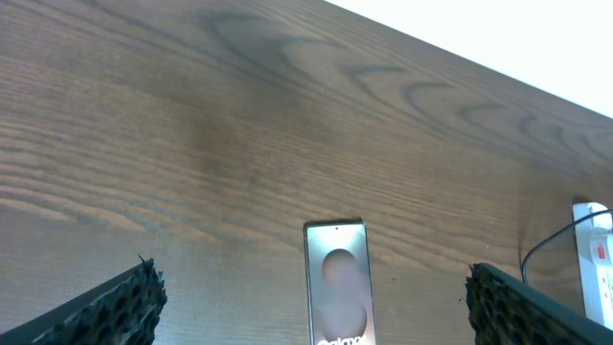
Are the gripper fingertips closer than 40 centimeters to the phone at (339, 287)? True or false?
true
